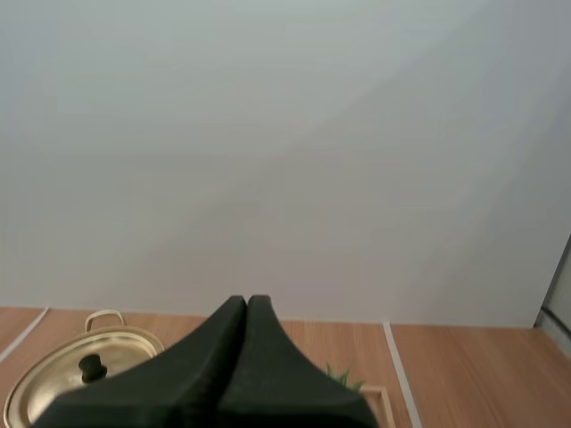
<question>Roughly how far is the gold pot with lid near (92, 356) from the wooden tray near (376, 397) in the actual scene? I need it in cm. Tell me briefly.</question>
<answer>About 35.8cm.</answer>
